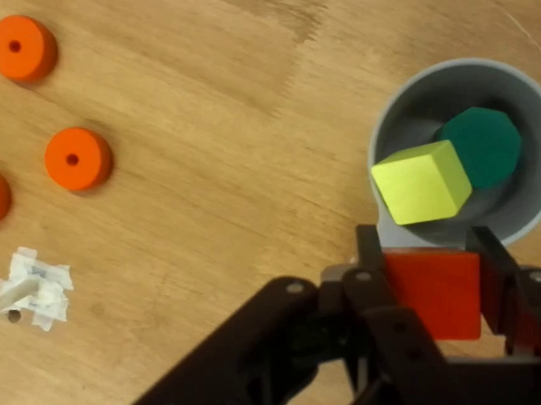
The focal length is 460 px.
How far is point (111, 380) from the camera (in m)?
0.289
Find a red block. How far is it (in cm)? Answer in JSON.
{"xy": [433, 277], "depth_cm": 15.1}
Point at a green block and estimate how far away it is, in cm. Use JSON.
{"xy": [421, 180], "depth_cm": 19.5}
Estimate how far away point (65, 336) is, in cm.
29.0
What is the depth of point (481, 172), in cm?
22.2
